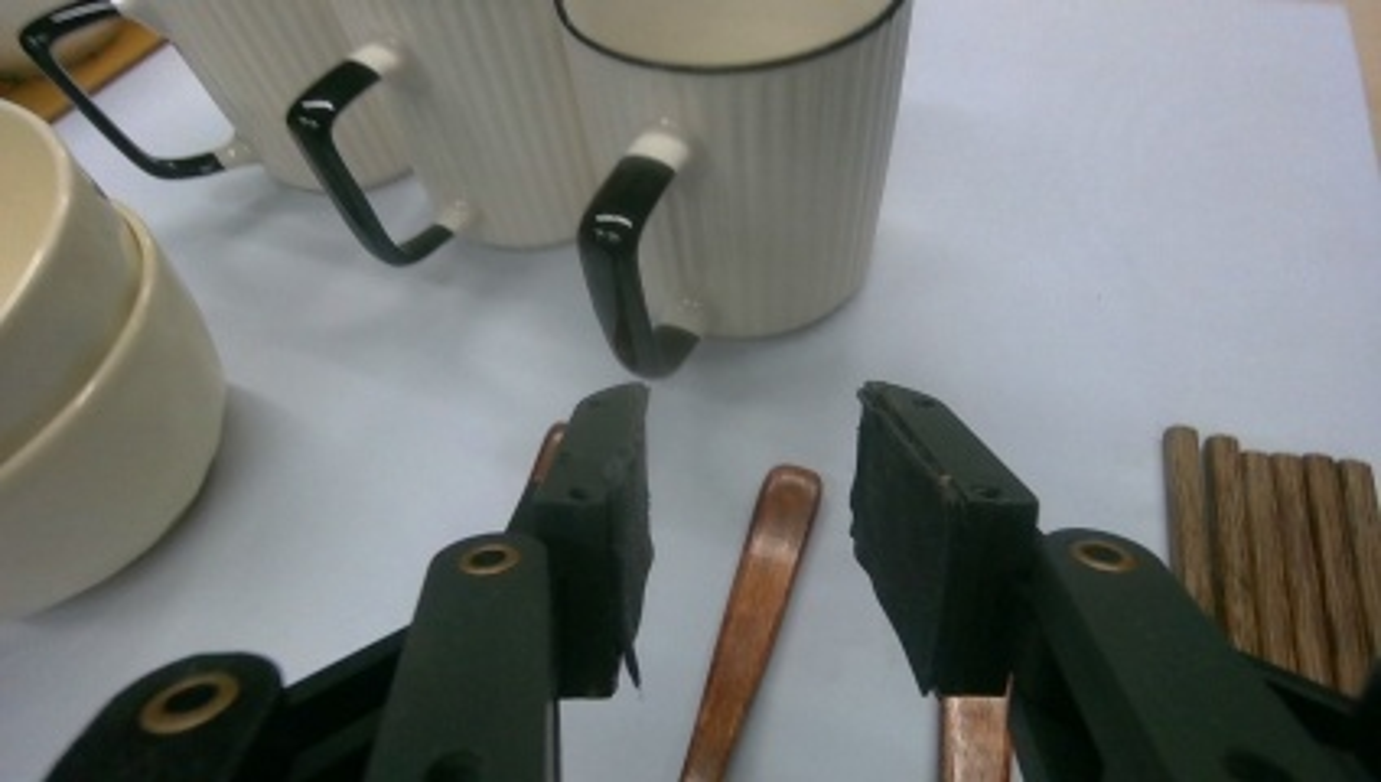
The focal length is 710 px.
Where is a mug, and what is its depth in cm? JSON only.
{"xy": [734, 89], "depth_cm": 14.7}
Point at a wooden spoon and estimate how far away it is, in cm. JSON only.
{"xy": [789, 496], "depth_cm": 18.5}
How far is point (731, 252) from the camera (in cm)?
18.7
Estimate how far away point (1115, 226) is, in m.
0.240
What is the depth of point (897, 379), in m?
0.212
